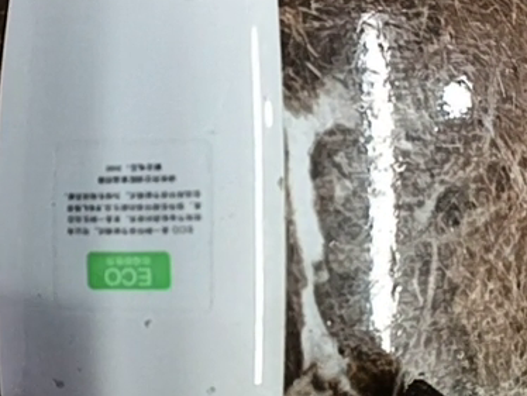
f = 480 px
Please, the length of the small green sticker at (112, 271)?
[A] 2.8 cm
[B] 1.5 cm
B
